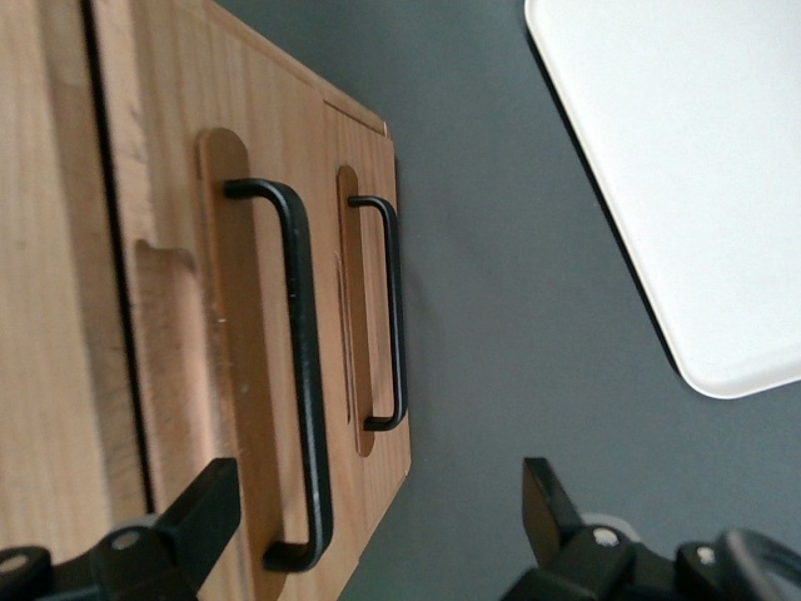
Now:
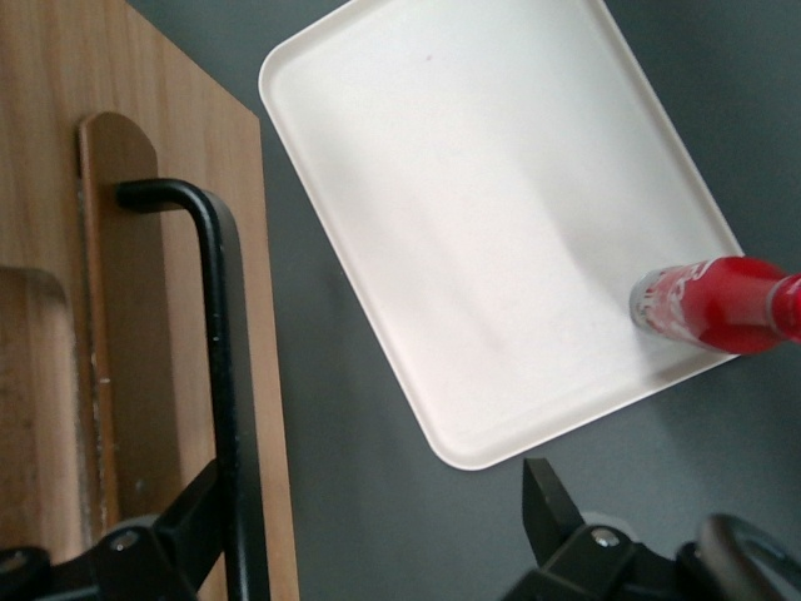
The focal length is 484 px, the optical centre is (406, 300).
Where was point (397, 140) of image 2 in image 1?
[673, 65]
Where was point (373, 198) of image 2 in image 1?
[640, 127]
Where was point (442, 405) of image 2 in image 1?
[693, 336]
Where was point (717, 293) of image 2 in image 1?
out of view
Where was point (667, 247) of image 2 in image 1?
out of view
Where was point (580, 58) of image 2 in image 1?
out of view
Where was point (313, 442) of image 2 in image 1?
[554, 364]
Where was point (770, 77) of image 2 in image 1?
out of view
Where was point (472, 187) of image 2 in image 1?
[755, 116]
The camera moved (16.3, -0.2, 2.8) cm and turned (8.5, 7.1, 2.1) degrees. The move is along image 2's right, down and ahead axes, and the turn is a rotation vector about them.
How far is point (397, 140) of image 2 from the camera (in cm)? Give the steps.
Same point in image 1: (673, 65)
Lens distortion: small
With the camera's turn undone = (673, 65) rotated by (-8.5, -7.1, -2.1) degrees = (581, 151)
Shift in x = 581 - 397 = 184 px
Pixels from centre = 581 - 406 = 175 px
Depth = (focal length · move right - pixels from centre · move ahead) / shift = (484 · 16.3 - 175 · 2.8) / 184 = (7889.2 - 490) / 184 = 7399.2 / 184 = 40.2 cm
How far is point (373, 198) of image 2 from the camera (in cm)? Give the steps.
Same point in image 1: (640, 127)
Lens distortion: small
With the camera's turn undone = (640, 127) rotated by (-8.5, -7.1, -2.1) degrees = (558, 204)
Shift in x = 558 - 373 = 185 px
Pixels from centre = 558 - 406 = 152 px
Depth = (focal length · move right - pixels from centre · move ahead) / shift = (484 · 16.3 - 152 · 2.8) / 185 = (7889.2 - 425.6) / 185 = 7463.6 / 185 = 40.3 cm
